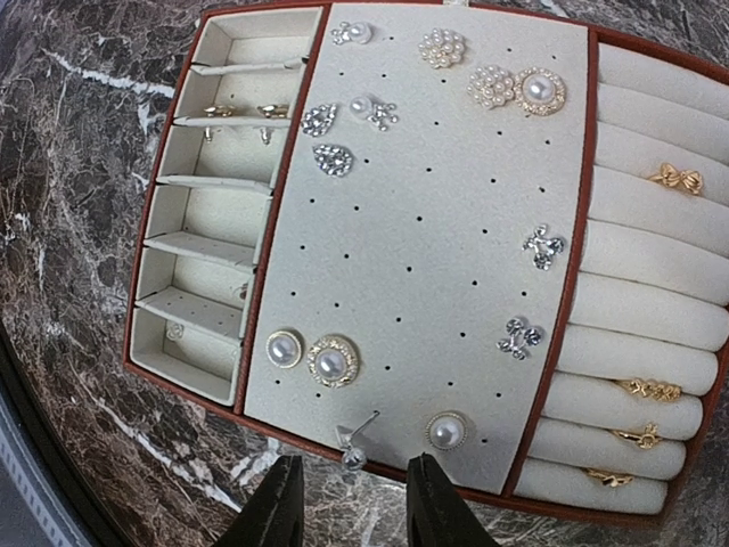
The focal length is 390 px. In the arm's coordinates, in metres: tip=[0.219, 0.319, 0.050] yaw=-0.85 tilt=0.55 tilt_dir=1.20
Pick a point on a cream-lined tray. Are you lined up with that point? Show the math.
Cream-lined tray: pixel (395, 256)
Spot straight below the gripper: (368, 452)
Error right in the picture ≈ 0.008 m
Error up in the picture ≈ 0.057 m
Picture right, in the arm's axes = (cos(yaw), sin(yaw)) = (cos(-0.85), sin(-0.85)) = (0.660, -0.751)
Picture up, in the arm's axes = (-sin(yaw), cos(yaw)) = (0.751, 0.660)
Move = error right * picture right + error up * picture up = 0.008 * (0.660, -0.751) + 0.057 * (0.751, 0.660) = (0.048, 0.032) m
Target = tip + move = (0.219, 0.319) + (0.048, 0.032) = (0.267, 0.351) m
Distance to move = sqrt(0.048^2 + 0.032^2) = 0.058 m
Lined up (within 0.02 m)? 0.058 >= 0.02, so no
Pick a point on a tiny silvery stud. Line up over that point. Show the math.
Tiny silvery stud: pixel (358, 33)
Spot straight below the gripper: (368, 452)
Error right in the picture ≈ -0.001 m
Error up in the picture ≈ 0.132 m
Picture right, in the arm's axes = (cos(yaw), sin(yaw)) = (cos(-0.85), sin(-0.85)) = (0.660, -0.751)
Picture up, in the arm's axes = (-sin(yaw), cos(yaw)) = (0.751, 0.660)
Move = error right * picture right + error up * picture up = -0.001 * (0.660, -0.751) + 0.132 * (0.751, 0.660) = (0.098, 0.088) m
Target = tip + move = (0.219, 0.319) + (0.098, 0.088) = (0.317, 0.407) m
Distance to move = sqrt(0.098^2 + 0.088^2) = 0.132 m
Lined up before the move (within 0.02 m)? 0.132 >= 0.02, so no
